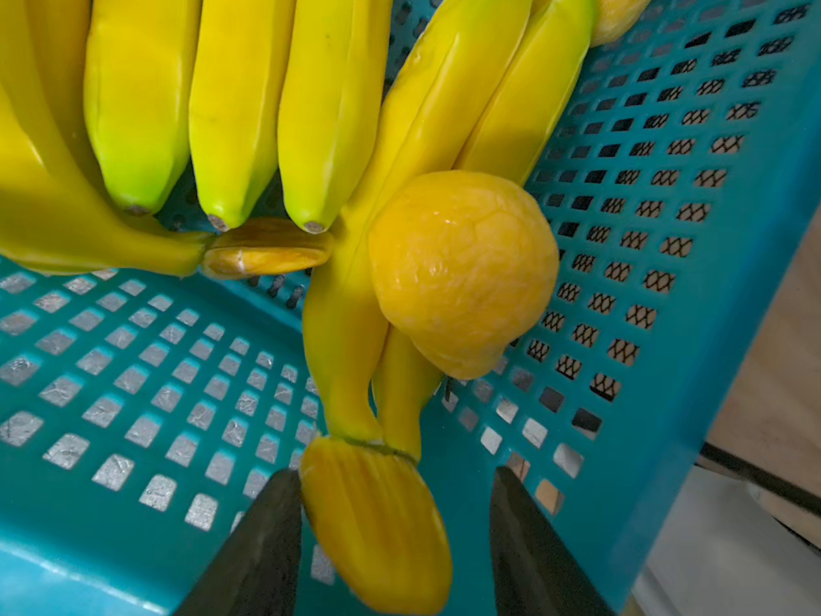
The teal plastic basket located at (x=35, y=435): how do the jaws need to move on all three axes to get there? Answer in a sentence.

The move is 7.6 centimeters left, 1.3 centimeters up and 0.6 centimeters forward.

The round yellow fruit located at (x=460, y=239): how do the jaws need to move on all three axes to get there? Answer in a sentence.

The move is 1.8 centimeters right, 3.9 centimeters up and 4.1 centimeters forward.

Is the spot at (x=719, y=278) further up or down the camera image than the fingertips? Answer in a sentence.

In the camera image, the spot at (x=719, y=278) appears further up.

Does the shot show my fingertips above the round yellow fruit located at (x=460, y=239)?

No.

